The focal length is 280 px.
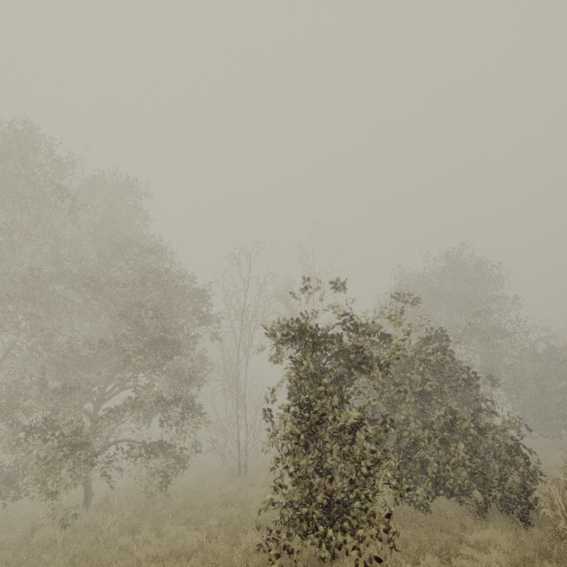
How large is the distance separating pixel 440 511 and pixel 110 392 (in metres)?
12.8

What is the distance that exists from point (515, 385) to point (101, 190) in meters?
26.7

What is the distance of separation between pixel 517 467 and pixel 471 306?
45.6 ft

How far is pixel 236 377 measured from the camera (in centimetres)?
1625

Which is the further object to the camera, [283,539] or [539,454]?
[539,454]

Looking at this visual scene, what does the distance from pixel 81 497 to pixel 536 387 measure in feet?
88.0

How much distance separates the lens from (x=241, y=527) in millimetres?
7574

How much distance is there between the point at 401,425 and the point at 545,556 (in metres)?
3.68

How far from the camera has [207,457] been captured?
85.9 ft

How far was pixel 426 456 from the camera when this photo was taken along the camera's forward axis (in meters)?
7.76

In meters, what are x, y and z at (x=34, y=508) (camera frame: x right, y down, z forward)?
(-10.02, 9.06, 11.39)

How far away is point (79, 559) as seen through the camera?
682 centimetres

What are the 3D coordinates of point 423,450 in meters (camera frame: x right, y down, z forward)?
(3.89, 4.65, 7.90)

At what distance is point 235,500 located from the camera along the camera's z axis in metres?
11.0

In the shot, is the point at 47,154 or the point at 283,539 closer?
the point at 283,539

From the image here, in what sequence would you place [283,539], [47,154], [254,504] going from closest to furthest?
1. [283,539]
2. [254,504]
3. [47,154]

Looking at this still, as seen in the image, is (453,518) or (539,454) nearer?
(453,518)

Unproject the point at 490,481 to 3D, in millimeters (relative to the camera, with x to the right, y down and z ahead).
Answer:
(5629, 5388, 7715)

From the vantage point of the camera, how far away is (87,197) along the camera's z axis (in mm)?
14305

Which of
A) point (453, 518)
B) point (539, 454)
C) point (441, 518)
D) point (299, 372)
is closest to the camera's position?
point (299, 372)

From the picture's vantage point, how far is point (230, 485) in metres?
12.5

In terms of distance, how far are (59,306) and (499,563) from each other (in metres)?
15.0

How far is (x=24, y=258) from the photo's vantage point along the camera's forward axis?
518 inches
